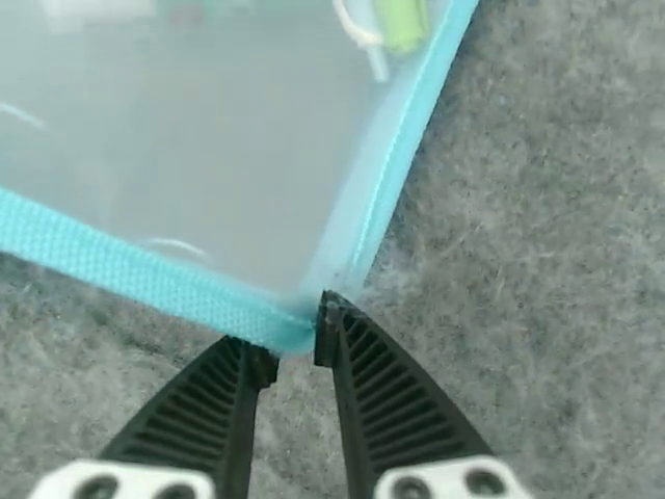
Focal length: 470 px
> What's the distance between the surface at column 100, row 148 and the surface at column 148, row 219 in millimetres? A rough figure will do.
26 millimeters
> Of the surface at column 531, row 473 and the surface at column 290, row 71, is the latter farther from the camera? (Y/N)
N
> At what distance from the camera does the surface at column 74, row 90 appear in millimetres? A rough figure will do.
144 millimeters
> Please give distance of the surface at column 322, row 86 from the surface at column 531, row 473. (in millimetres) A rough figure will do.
168 millimeters
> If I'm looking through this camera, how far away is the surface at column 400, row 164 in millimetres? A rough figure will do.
163 millimeters
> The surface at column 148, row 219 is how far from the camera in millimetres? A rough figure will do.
151 millimeters
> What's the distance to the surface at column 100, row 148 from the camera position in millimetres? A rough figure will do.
147 millimeters
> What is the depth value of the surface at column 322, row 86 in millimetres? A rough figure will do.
163 millimeters
